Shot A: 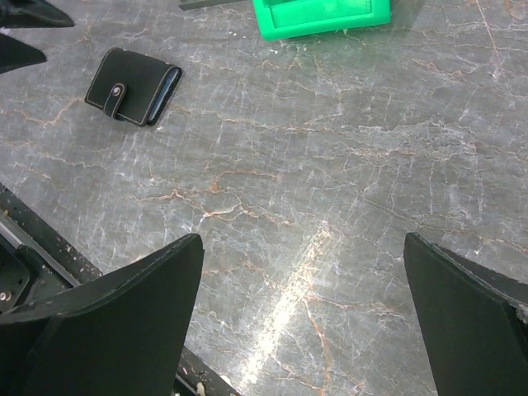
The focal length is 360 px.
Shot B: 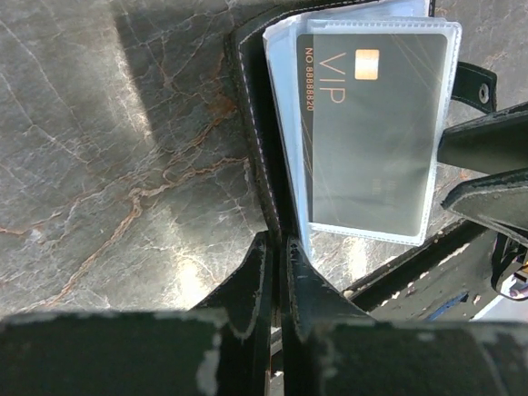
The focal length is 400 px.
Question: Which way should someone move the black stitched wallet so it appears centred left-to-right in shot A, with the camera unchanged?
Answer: Right.

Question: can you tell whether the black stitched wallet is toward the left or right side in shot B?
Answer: Right.

